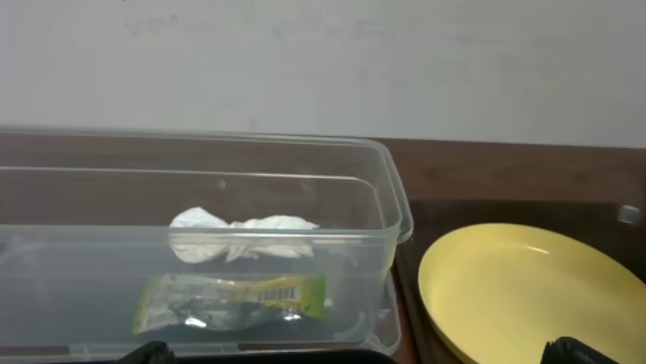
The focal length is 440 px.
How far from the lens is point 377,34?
55.9cm

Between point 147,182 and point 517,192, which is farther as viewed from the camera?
point 517,192

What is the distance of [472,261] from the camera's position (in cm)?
36.8

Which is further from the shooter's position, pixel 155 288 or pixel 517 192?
pixel 517 192

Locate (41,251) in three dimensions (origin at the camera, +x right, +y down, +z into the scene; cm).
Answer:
(-15.4, 3.9, 25.1)

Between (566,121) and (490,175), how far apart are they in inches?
7.04

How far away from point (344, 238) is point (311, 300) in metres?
0.061

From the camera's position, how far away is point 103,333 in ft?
0.946

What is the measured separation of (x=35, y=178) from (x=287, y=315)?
0.763 feet

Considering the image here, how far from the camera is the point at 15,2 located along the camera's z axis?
1.796ft

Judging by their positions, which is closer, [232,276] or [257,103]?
[232,276]

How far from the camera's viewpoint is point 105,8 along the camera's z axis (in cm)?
54.9

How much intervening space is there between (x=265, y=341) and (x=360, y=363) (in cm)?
7.8

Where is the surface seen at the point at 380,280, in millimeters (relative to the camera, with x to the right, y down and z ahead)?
(37, 63, 276)

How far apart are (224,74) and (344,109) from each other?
0.160m

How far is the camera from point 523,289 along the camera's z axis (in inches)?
13.48

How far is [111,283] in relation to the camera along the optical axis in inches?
10.58

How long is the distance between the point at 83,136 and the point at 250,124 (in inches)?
10.88

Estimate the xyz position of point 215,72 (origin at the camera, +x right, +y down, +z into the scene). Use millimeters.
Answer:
(-136, -138, 581)

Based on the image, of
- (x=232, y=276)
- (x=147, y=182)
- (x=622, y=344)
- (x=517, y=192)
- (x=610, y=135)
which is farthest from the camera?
(x=610, y=135)

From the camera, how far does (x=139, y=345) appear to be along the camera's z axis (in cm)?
28.9

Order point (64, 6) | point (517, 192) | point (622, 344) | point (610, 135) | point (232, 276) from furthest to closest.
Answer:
point (610, 135) > point (64, 6) > point (517, 192) > point (622, 344) > point (232, 276)

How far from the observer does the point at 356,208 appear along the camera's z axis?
36.9cm
